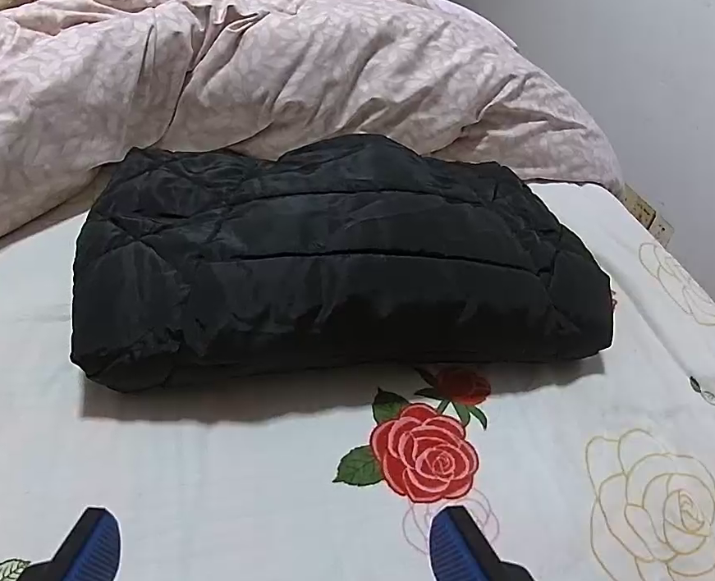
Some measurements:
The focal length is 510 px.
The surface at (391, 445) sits 37.0 centimetres from the camera.
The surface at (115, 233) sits 37.8 centimetres from the camera.
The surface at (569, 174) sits 77.5 centimetres from the camera.
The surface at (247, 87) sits 61.4 centimetres from the camera.
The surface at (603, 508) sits 35.7 centimetres from the camera.
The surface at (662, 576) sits 31.4 centimetres from the camera.
